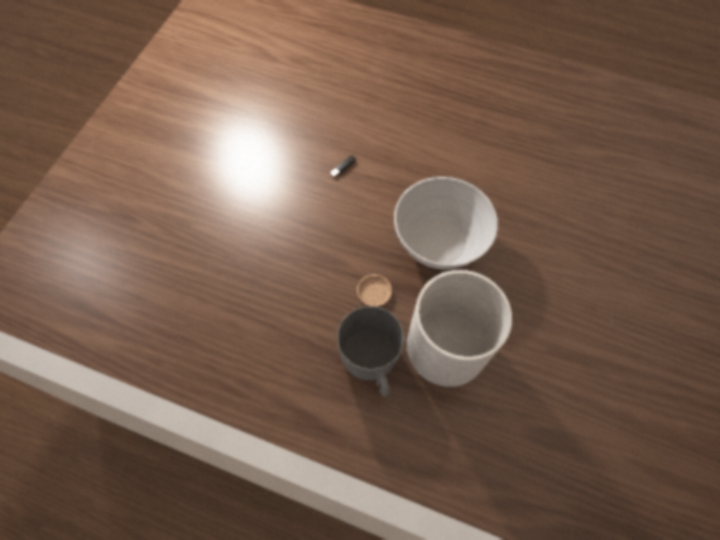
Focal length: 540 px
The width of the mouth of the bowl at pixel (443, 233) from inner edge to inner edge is 15.6 centimeters.
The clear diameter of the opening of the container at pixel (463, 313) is 11.7 centimeters.
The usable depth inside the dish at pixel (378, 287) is 0.9 centimeters.
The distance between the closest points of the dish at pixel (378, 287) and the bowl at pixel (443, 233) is 5.5 centimeters.
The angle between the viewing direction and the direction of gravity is 26°.
